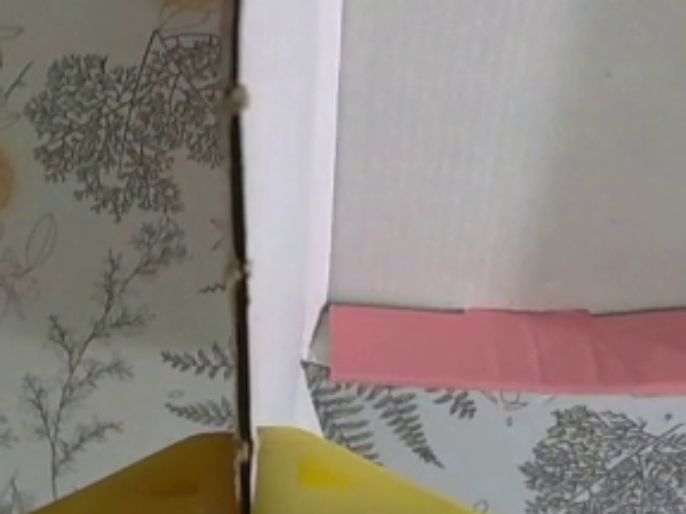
closest to cam between pixel [477, 489] and pixel [108, 32]? pixel [108, 32]
How far from the camera would you say pixel [320, 241] is? Use millimeters. Leave out the unit. 282
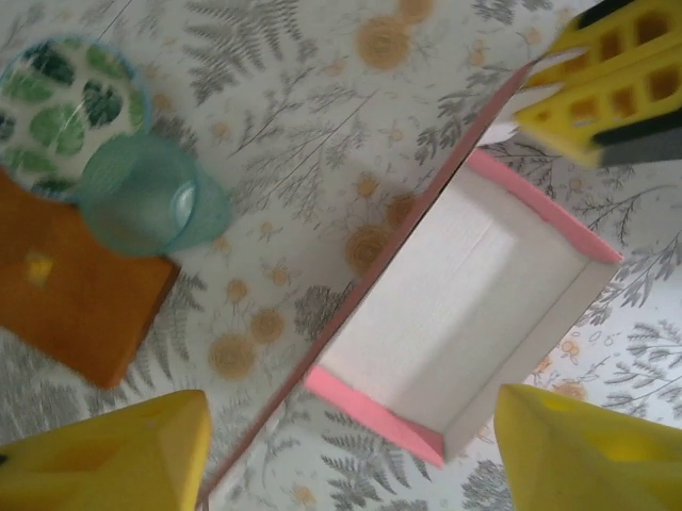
closest to cam between pixel [248, 99] and pixel [650, 144]? pixel [650, 144]
How far from the camera would you say pixel [550, 432] is? Use millimeters. Leave out the unit. 69
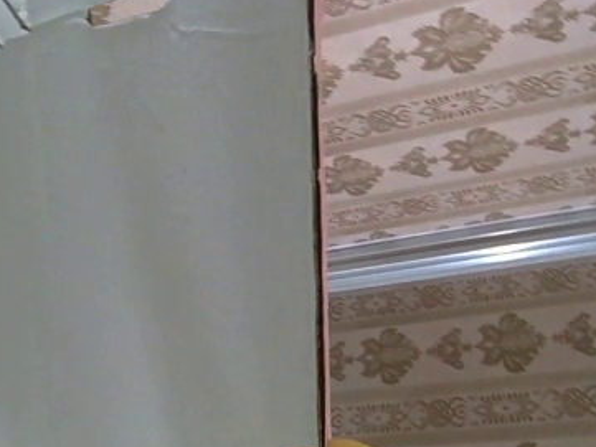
closest to cam between pixel [507, 9] and pixel [40, 200]? pixel [40, 200]
How far from the camera would you say pixel [502, 423] is? Use millimeters. Leave out the unit. 637
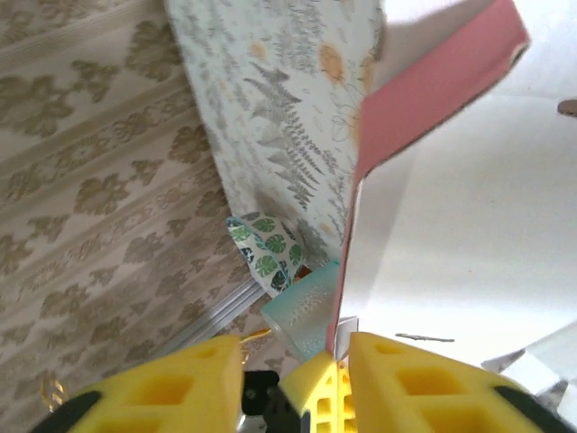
closest to cam between pixel [147, 250] and pixel [268, 204]? pixel [268, 204]
How far from the camera would you say pixel [37, 141] is? Use millimeters. Leave out the unit. 361
